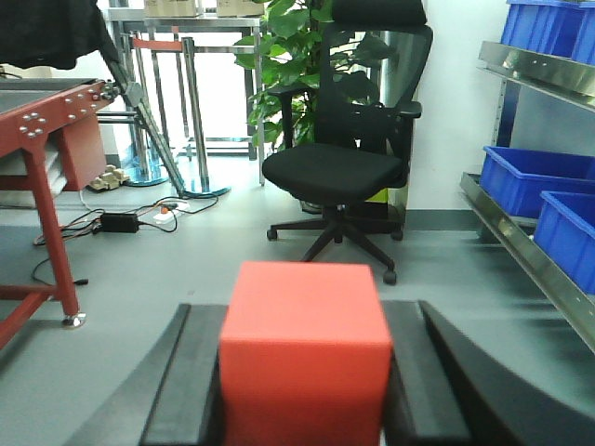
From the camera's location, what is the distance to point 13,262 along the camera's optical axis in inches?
82.21

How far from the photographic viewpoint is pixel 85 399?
53.61 inches

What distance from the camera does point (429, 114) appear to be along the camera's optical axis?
6.805ft

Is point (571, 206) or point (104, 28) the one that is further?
point (104, 28)

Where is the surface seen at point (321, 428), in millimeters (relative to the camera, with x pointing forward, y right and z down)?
(85, 4, 41)

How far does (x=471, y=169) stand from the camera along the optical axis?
2151 millimetres

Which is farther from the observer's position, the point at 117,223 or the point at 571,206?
the point at 117,223

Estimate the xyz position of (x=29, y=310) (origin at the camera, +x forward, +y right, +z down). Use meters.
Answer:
(1.558, -0.902, 0.355)

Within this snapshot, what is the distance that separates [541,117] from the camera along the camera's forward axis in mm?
1984

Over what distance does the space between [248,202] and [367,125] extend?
3.000 feet

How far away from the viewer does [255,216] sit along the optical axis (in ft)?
8.116

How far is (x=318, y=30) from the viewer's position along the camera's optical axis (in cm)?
232.2

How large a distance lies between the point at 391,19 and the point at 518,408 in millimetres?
2037

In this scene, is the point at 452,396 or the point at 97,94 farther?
the point at 97,94

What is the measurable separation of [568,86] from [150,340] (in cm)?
150.7

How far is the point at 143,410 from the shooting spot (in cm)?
7.6

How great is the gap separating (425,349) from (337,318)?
0.023m

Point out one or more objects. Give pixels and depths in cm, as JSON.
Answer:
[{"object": "magnetic block", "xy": [305, 358], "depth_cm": 8.0}, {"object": "red table", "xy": [42, 107], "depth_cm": 145.2}, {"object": "office chair", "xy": [339, 167], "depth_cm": 181.9}]
